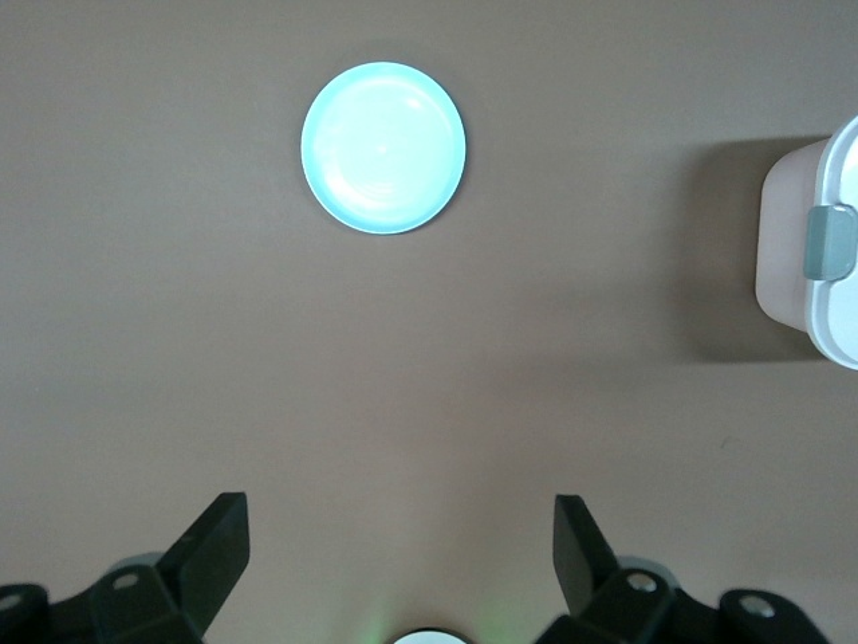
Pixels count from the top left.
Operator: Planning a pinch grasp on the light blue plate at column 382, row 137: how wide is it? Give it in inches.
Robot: To fit around the light blue plate at column 382, row 137, the fingers should spread 7.3 inches.
